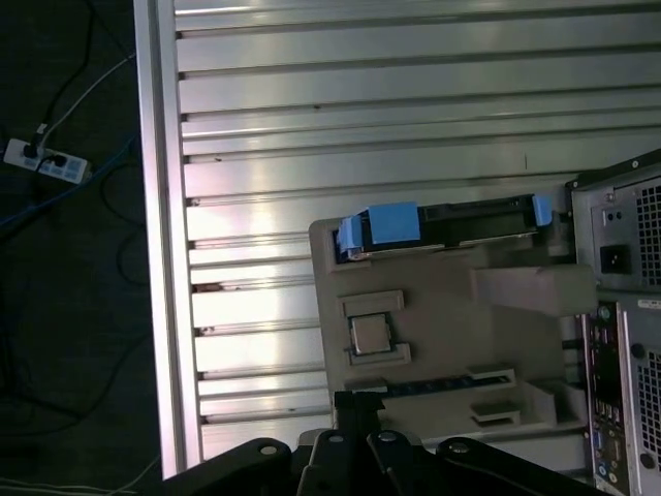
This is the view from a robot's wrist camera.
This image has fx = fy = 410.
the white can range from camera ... Not found.
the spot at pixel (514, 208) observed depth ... 227 millimetres.
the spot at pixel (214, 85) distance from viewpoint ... 384 millimetres.
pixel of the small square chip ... (371, 333)
